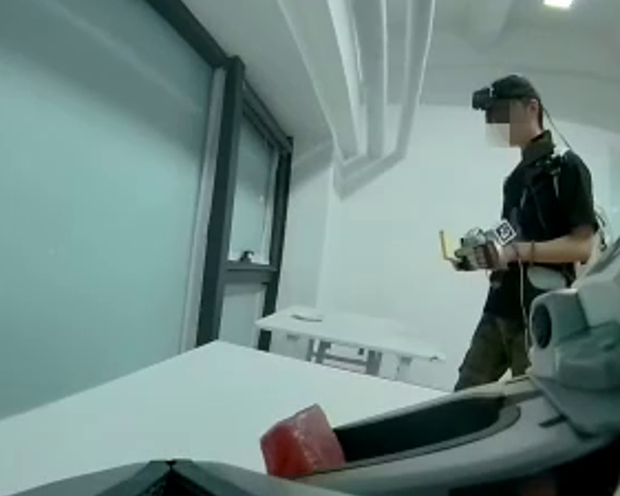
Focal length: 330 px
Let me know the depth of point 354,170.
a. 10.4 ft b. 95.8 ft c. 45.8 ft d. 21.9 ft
a
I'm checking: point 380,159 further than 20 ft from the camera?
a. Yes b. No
b
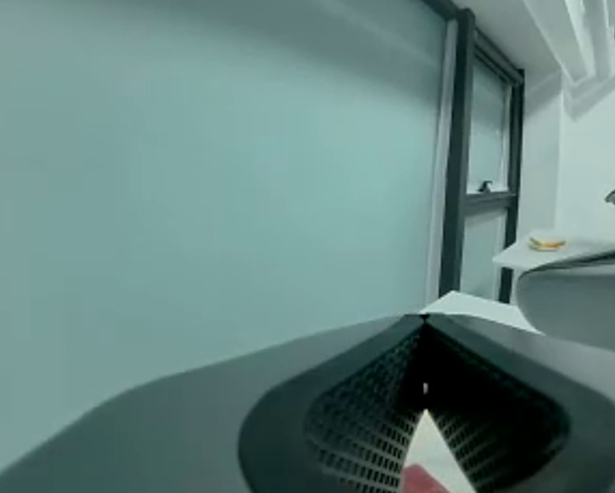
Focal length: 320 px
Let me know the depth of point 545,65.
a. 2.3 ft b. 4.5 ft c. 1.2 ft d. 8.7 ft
b
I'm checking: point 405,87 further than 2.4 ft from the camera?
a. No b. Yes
b
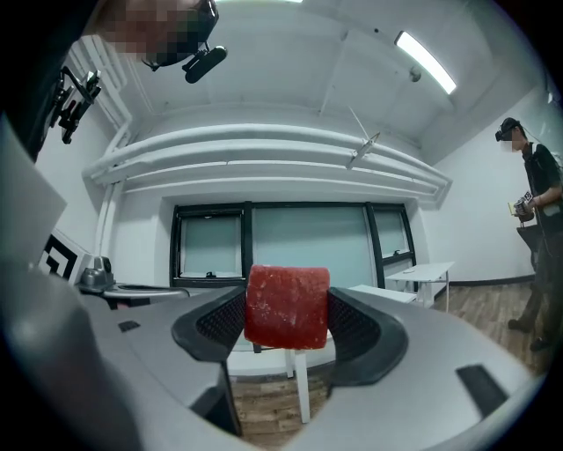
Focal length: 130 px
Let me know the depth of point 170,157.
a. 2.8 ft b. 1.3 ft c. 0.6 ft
a
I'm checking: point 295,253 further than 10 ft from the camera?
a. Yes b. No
b
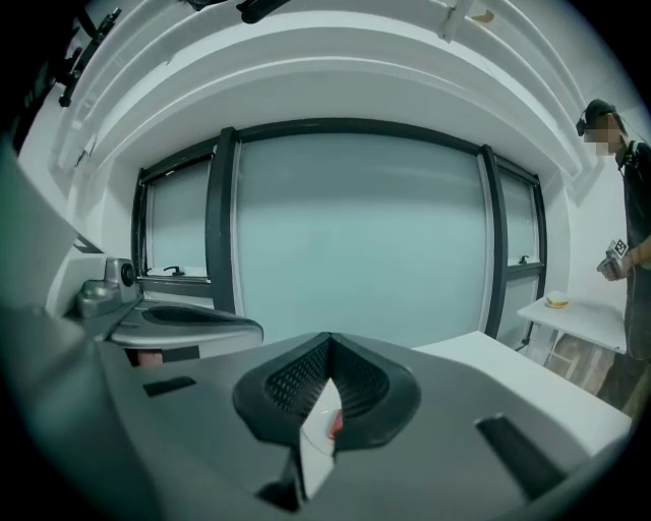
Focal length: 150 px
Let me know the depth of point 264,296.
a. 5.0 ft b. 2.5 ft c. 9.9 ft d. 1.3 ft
b
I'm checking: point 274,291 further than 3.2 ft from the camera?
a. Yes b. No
b
